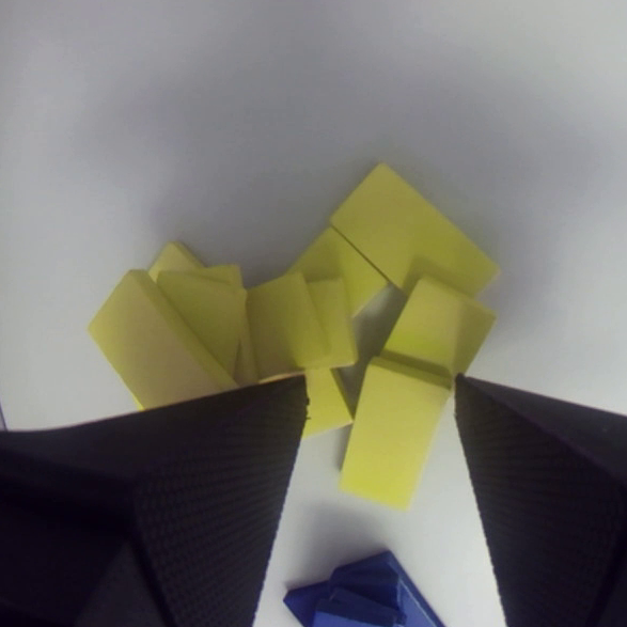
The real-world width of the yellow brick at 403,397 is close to 2.1 cm.
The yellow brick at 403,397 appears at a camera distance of 11.8 cm.
